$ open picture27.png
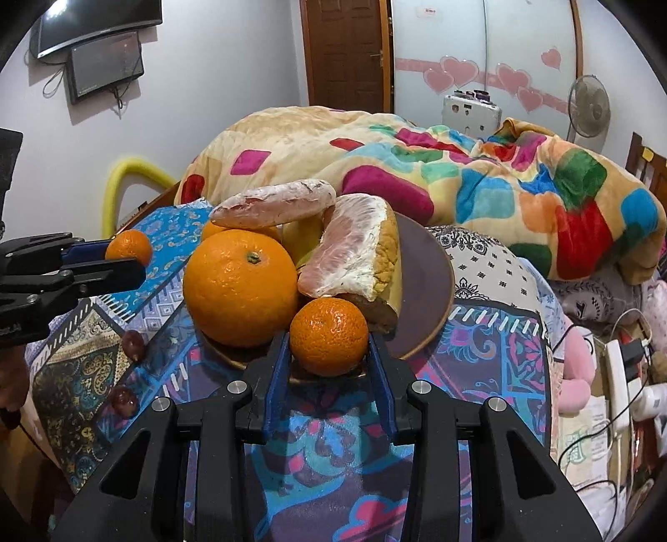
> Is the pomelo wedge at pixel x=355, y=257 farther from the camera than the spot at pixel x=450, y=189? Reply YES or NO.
NO
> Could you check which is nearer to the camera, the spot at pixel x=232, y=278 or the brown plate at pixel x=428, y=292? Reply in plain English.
Between the spot at pixel x=232, y=278 and the brown plate at pixel x=428, y=292, the one more in the foreground is the spot at pixel x=232, y=278.
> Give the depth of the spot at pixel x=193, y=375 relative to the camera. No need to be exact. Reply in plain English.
The z-distance from the camera to the spot at pixel x=193, y=375 is 0.14 m.
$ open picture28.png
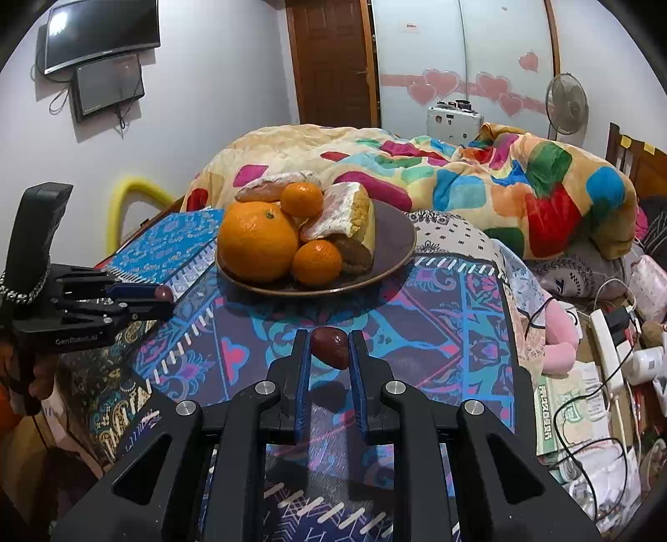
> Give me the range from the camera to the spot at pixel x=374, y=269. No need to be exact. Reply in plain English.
The camera sees the spot at pixel x=374, y=269 at a depth of 0.20 m.
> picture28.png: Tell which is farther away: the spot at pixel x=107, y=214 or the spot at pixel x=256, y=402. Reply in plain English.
When the spot at pixel x=107, y=214 and the spot at pixel x=256, y=402 are compared by camera distance, the farther is the spot at pixel x=107, y=214.
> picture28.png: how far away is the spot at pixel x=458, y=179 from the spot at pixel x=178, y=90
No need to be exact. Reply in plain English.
The direct distance between the spot at pixel x=178, y=90 and the spot at pixel x=458, y=179 works out to 1.65 m.
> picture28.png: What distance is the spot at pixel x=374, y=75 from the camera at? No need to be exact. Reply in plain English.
The spot at pixel x=374, y=75 has a depth from the camera of 1.47 m.
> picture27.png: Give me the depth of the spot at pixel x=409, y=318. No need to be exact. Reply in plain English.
The picture puts the spot at pixel x=409, y=318 at a depth of 0.15 m.
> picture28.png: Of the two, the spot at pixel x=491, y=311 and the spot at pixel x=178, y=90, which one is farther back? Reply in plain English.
Measured from the camera, the farther of the spot at pixel x=491, y=311 and the spot at pixel x=178, y=90 is the spot at pixel x=178, y=90.
